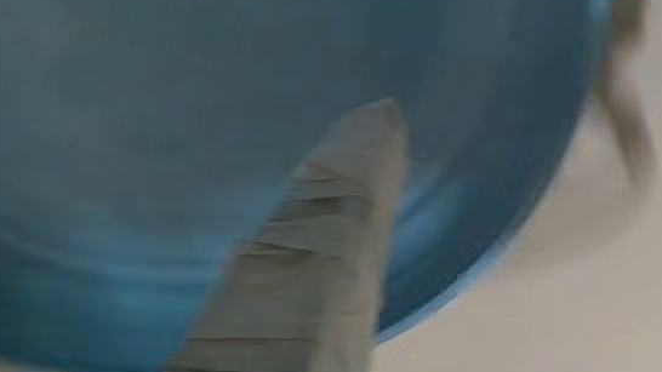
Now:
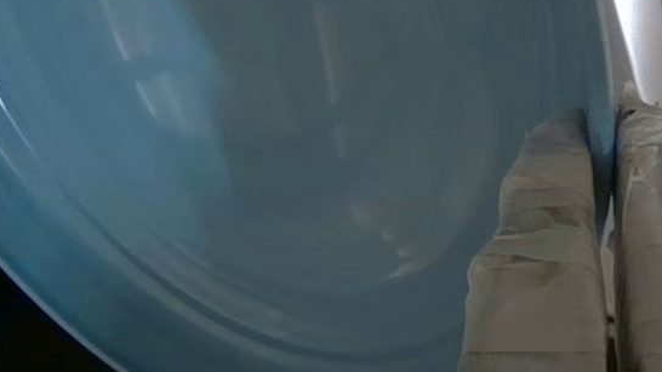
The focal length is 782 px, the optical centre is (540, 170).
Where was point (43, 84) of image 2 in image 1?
out of view
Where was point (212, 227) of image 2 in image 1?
out of view
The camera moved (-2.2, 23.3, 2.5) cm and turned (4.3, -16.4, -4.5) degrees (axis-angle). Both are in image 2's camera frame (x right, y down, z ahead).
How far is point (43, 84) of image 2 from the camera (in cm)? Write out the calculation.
Same point in image 1: out of view, so can't triangulate
Depth: about 21.4 cm
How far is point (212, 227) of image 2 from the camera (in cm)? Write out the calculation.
Same point in image 1: out of view, so can't triangulate
Depth: about 22.4 cm
